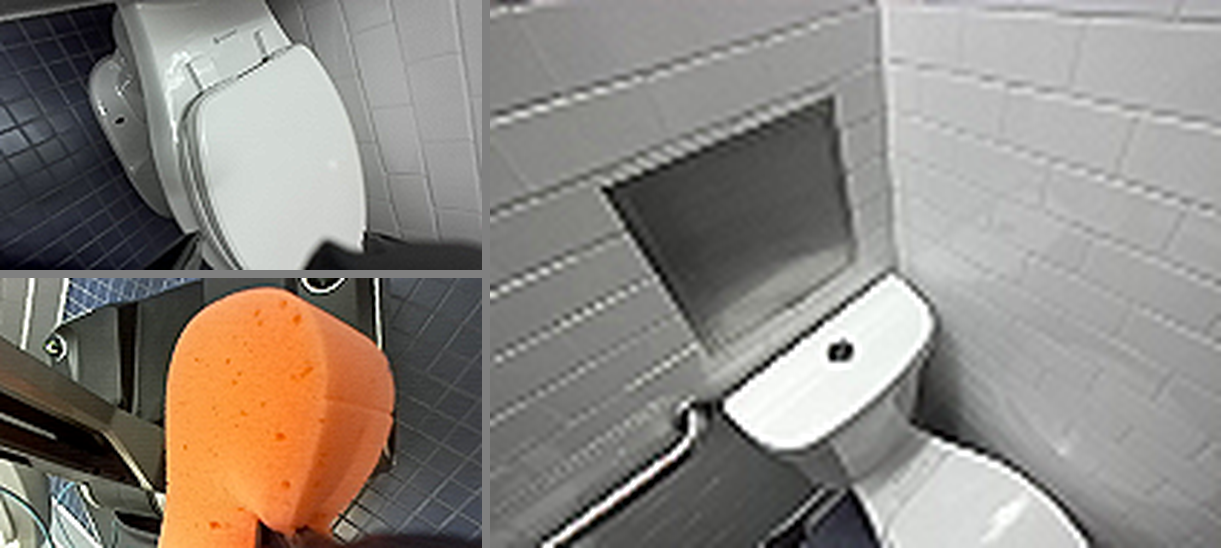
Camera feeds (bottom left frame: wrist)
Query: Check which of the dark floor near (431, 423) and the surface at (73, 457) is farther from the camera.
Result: dark floor near (431, 423)
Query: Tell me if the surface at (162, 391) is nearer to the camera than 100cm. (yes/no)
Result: yes
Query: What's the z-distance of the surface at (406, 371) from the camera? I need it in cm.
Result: 51.7
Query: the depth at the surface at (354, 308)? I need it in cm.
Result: 29.2
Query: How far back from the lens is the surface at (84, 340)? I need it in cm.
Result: 51.2
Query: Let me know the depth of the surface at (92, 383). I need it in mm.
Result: 505
